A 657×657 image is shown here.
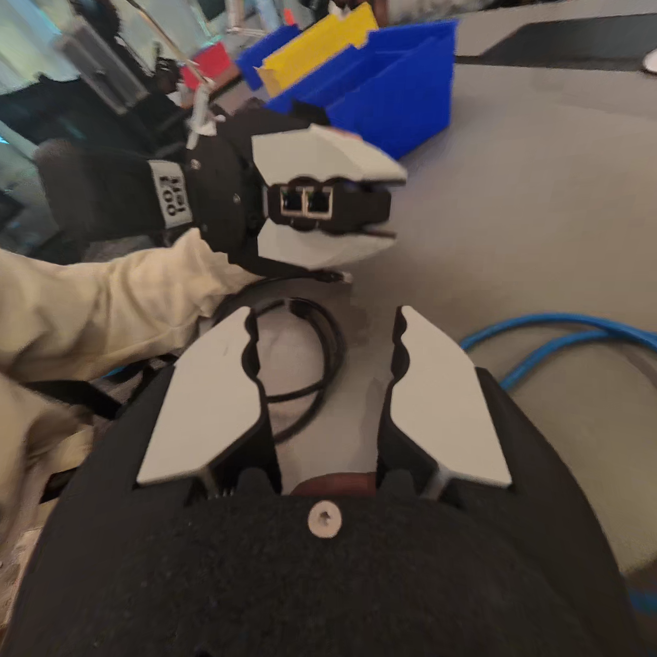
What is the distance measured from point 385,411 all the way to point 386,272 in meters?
0.229

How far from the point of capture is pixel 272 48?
114.4cm

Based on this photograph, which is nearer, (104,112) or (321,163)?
(321,163)

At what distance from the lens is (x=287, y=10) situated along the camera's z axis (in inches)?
98.31

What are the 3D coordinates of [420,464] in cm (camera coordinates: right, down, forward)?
(2.2, 3.2, 6.5)

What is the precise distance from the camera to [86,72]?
1.285 m

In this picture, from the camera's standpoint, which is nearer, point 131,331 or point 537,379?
point 537,379

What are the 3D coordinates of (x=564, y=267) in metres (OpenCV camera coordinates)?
(0.183, -0.047, 0.214)

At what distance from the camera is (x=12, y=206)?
1.013 meters

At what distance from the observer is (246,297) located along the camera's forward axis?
357 millimetres

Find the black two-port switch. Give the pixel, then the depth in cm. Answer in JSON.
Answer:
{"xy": [320, 206], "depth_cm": 14.0}

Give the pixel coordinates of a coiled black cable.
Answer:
(330, 355)

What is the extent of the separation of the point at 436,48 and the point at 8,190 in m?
4.266

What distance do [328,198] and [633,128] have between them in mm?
339

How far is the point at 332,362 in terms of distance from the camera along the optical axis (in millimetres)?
246

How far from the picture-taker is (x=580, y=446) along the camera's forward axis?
0.505 feet

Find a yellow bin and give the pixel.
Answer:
(312, 60)

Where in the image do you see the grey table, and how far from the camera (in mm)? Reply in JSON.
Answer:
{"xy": [533, 213], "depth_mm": 253}

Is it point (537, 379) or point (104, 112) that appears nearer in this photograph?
point (537, 379)

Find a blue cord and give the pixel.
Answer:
(554, 341)

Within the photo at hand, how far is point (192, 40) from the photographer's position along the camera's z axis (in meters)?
3.448

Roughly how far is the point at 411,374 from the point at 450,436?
0.023m
